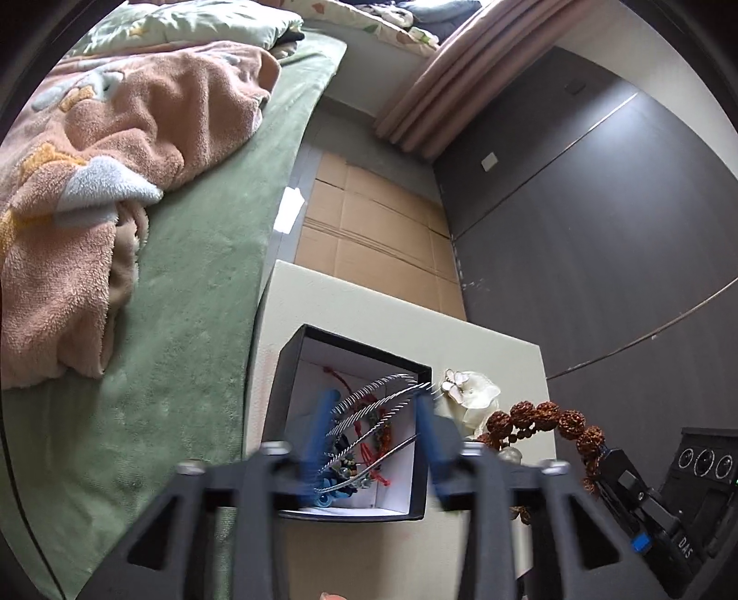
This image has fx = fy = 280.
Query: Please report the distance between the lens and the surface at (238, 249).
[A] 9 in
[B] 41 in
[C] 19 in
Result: [A]
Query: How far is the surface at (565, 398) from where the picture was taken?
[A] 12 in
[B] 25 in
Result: [B]
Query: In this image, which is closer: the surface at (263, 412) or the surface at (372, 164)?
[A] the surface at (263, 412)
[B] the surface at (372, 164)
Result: [A]
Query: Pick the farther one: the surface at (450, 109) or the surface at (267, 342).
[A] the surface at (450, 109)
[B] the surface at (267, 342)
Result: [A]
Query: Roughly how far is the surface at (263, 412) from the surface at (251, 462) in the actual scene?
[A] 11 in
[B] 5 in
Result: [B]
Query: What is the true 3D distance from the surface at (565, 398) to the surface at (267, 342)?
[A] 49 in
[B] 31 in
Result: [B]
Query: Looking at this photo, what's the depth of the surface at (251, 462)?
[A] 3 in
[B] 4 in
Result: [A]
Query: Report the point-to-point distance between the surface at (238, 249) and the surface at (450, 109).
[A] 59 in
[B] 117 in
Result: [A]
